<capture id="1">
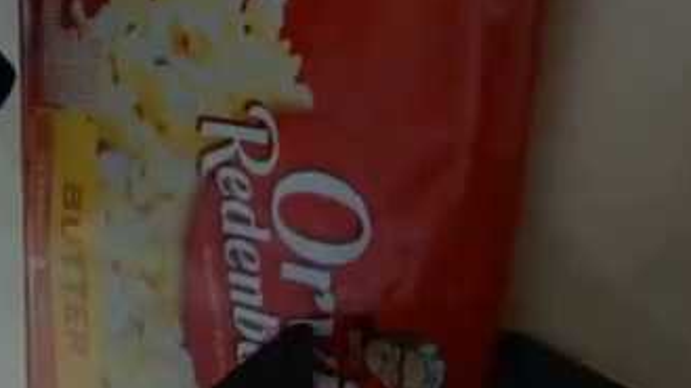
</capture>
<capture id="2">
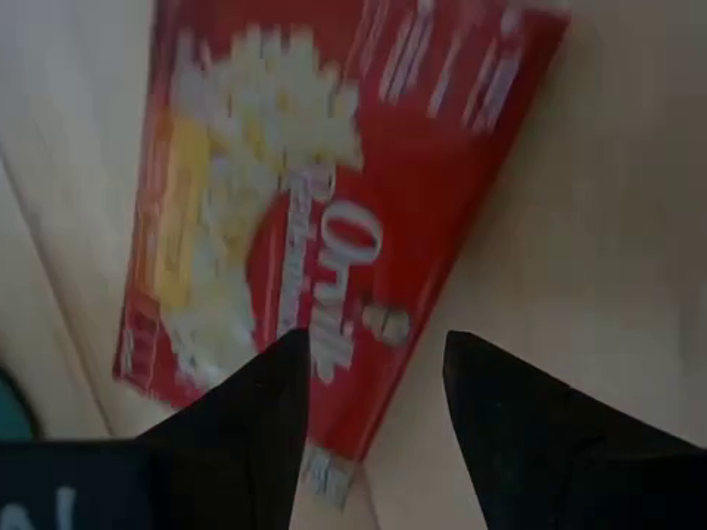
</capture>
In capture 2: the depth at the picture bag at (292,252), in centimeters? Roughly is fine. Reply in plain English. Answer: Approximately 11 cm.
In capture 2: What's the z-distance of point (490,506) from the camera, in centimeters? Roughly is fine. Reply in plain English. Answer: About 8 cm.
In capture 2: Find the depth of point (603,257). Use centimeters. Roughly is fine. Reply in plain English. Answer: 10 cm from the camera.
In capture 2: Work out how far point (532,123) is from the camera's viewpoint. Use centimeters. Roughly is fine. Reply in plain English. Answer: Roughly 10 cm.
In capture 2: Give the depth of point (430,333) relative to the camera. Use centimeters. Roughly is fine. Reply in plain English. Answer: Roughly 12 cm from the viewpoint.
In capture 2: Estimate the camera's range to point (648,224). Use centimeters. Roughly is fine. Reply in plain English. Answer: That's 9 cm.
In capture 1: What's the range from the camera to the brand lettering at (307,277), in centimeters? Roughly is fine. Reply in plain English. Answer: The camera is 10 cm from the brand lettering at (307,277).
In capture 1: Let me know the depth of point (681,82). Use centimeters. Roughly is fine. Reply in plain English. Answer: I'd estimate 8 cm.
